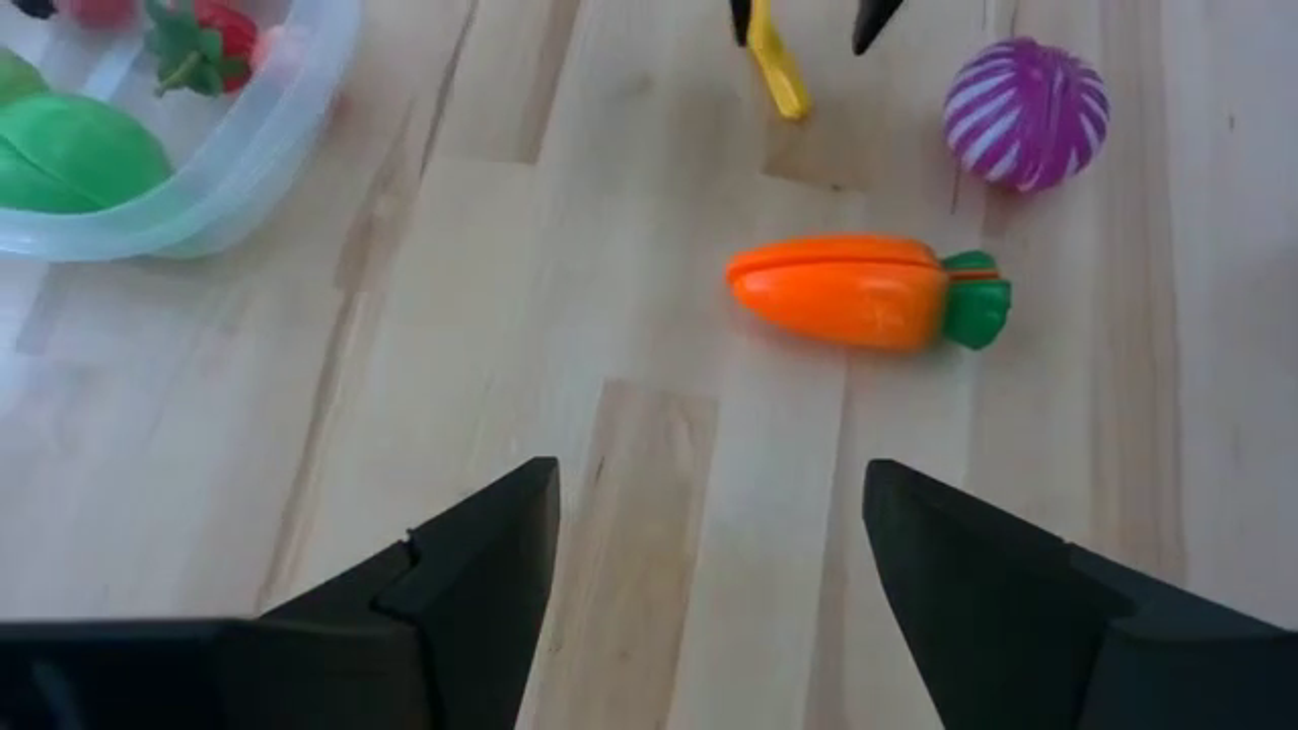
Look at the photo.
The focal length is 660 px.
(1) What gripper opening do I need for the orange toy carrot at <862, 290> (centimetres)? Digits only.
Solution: 3.7
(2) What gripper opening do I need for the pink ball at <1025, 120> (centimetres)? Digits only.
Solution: 5.4
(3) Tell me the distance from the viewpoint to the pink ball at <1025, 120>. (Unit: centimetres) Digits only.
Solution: 22.4
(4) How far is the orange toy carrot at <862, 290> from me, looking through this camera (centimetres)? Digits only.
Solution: 21.2
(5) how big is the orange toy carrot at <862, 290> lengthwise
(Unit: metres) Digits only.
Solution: 0.092
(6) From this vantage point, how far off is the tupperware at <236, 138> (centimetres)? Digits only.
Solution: 20.8
